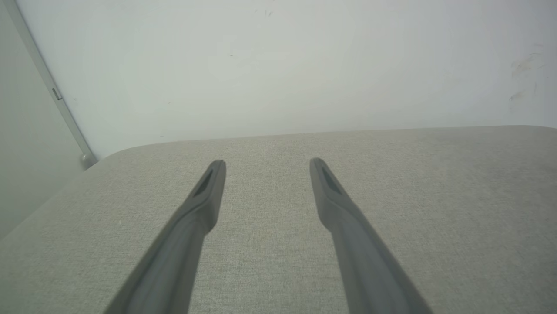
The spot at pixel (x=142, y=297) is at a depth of 2.0 in.
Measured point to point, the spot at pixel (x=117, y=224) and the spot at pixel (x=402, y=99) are 28.8 in apart.
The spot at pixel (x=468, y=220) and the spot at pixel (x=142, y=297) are 12.6 in apart.
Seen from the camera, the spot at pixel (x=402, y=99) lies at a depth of 25.0 in.
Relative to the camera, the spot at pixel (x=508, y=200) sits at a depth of 10.3 in.
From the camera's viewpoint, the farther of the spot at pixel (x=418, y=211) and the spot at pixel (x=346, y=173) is the spot at pixel (x=346, y=173).
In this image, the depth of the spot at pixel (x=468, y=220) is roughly 9.4 in.
